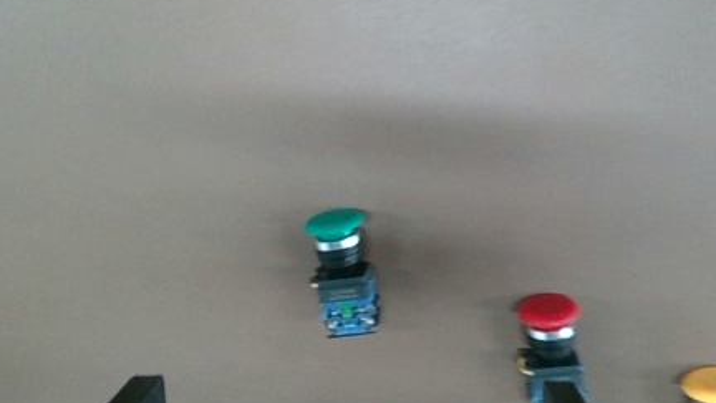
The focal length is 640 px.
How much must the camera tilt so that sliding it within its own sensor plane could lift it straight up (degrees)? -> 75°
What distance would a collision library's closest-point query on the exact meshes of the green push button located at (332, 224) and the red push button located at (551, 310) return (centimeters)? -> 12 cm
